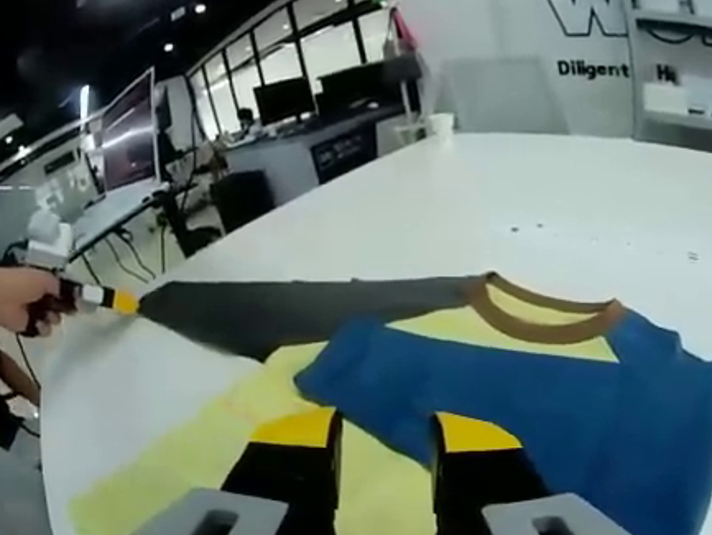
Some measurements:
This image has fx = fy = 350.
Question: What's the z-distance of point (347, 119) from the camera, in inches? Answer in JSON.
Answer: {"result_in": 89.6}

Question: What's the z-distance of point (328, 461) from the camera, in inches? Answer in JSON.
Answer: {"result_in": 3.0}

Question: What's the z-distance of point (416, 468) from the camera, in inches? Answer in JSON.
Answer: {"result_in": 7.0}

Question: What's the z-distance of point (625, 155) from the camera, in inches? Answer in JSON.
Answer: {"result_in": 21.6}

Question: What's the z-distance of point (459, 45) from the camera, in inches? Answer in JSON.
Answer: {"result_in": 80.0}

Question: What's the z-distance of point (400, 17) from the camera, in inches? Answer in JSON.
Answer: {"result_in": 81.9}

